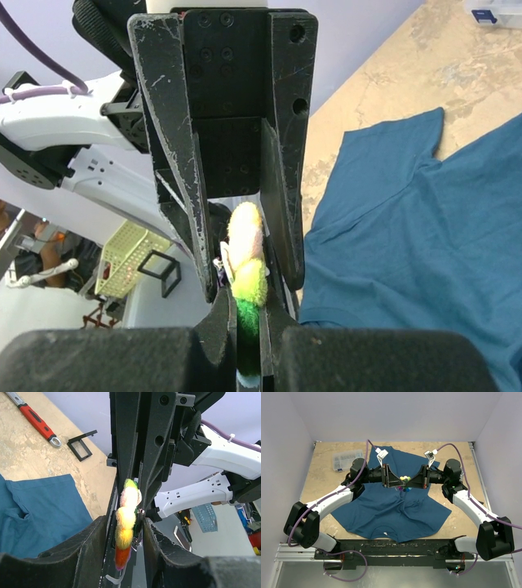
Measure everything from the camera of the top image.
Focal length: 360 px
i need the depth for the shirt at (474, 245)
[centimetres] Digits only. 35.7
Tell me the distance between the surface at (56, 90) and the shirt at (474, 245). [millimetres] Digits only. 460
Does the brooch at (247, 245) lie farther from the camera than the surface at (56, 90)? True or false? False
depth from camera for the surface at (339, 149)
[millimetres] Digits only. 621
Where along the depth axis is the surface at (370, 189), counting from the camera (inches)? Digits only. 20.1
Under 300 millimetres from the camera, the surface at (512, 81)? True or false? False
